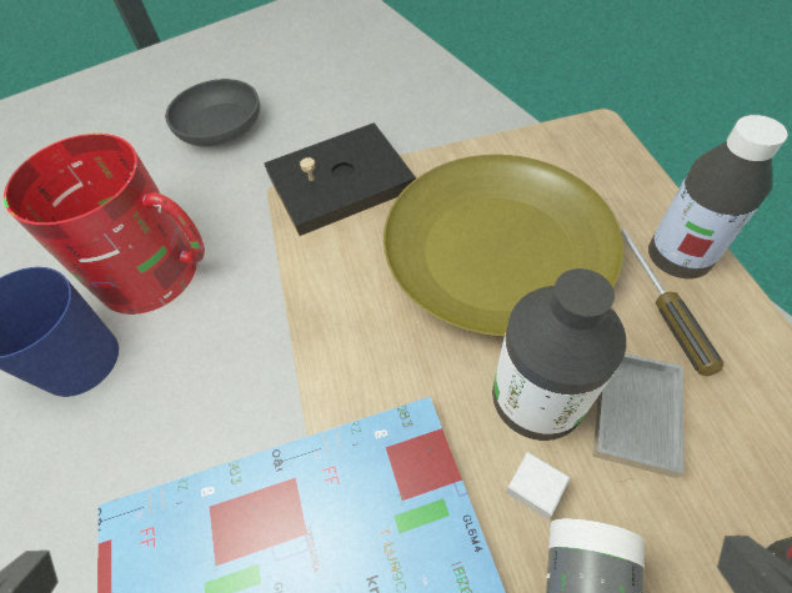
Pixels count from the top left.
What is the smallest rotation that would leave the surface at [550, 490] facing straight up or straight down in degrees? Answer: about 0°
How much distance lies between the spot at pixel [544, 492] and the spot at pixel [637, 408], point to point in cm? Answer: about 10.0 centimetres
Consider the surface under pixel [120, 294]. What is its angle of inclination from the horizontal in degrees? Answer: about 88°
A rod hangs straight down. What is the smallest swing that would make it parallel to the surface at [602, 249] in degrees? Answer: about 58°
